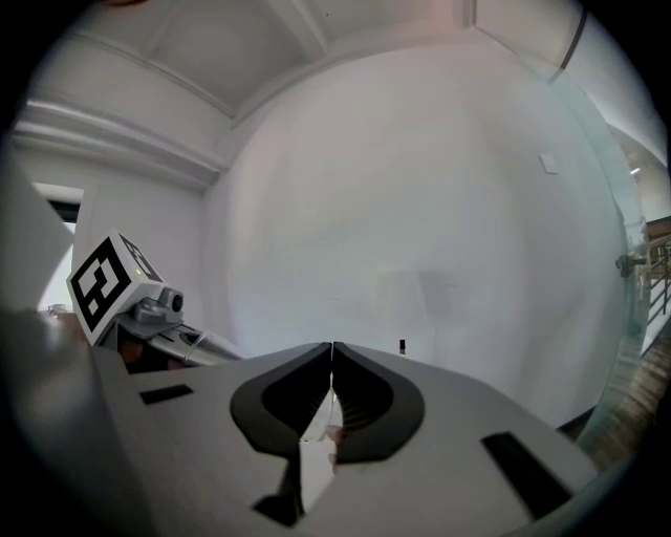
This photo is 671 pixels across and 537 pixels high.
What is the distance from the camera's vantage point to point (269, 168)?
81.5 cm

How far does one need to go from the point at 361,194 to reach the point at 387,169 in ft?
0.484

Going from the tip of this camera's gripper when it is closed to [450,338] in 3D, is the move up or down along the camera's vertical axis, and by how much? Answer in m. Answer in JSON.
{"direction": "down", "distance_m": 0.199}

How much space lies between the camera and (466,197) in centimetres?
44.1

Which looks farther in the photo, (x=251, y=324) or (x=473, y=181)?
(x=251, y=324)

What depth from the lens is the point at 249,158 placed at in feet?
3.002

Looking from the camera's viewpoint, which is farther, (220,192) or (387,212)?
(220,192)

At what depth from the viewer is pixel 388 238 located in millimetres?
553

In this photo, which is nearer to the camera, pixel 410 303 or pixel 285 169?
pixel 410 303

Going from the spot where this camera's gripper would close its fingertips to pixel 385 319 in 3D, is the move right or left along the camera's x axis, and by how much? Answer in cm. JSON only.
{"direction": "right", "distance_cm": 14.5}

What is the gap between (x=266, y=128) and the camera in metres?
0.865

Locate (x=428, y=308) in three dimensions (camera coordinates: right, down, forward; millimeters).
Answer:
(319, 148, 492)

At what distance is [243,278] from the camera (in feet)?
2.882

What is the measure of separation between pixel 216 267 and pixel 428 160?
1.429 metres

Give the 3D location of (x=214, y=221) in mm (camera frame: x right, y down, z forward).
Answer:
(-980, -358, 1069)

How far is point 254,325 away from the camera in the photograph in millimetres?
837

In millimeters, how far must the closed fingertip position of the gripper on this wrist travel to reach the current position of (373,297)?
489

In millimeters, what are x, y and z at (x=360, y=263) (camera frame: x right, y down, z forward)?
(92, -9, 593)

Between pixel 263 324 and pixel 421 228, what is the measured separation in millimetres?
886

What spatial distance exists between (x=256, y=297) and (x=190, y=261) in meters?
0.942

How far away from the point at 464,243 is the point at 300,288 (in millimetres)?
674

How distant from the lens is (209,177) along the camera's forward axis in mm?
1081

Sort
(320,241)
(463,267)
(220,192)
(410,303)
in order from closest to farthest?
(410,303)
(463,267)
(320,241)
(220,192)

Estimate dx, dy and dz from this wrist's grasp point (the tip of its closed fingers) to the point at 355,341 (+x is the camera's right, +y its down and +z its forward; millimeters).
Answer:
(86, 245, 482)

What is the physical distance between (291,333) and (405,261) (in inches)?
23.62

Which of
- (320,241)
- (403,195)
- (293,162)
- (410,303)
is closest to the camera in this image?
(410,303)

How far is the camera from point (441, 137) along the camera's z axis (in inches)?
18.08
